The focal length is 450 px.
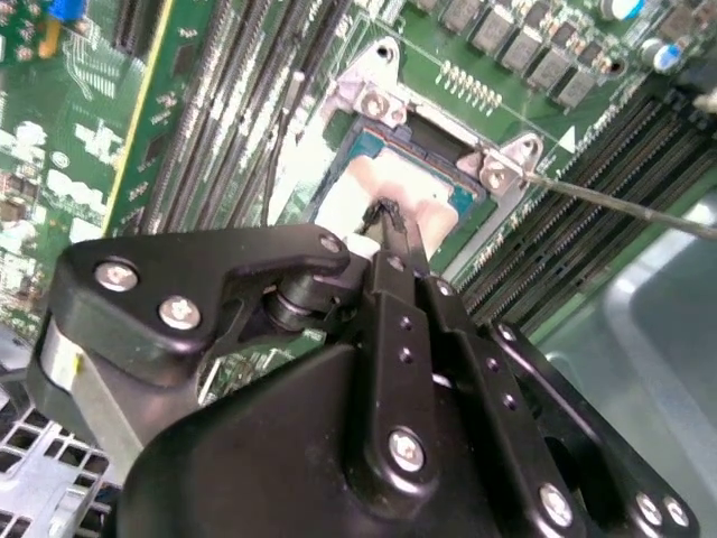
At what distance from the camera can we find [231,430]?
6.1 cm

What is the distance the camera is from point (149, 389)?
7.0 cm

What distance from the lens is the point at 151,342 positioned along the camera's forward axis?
2.61 inches

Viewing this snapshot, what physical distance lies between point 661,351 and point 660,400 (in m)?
0.02

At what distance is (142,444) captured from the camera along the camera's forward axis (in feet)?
0.20

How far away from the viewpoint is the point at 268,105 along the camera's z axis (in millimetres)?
143

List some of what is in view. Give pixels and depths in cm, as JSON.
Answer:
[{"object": "cpu", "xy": [370, 182], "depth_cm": 14.9}]

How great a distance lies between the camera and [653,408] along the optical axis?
0.454ft

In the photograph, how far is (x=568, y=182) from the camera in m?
0.15

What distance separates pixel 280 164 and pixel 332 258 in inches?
2.27

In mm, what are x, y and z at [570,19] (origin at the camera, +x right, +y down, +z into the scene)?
(61, -71, 126)

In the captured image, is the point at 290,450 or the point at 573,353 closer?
the point at 290,450

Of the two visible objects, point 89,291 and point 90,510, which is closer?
point 89,291

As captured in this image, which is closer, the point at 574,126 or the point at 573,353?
the point at 574,126

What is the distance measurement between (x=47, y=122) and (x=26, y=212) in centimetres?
4.2

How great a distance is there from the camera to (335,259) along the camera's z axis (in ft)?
0.37

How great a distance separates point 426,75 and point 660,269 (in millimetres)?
112

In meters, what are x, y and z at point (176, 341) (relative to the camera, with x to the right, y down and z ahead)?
(-0.028, 0.012, 0.068)
